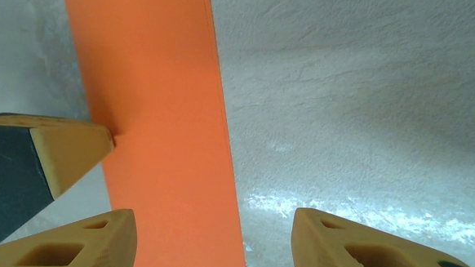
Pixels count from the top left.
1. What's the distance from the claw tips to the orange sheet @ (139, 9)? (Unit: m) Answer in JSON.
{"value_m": 0.112}
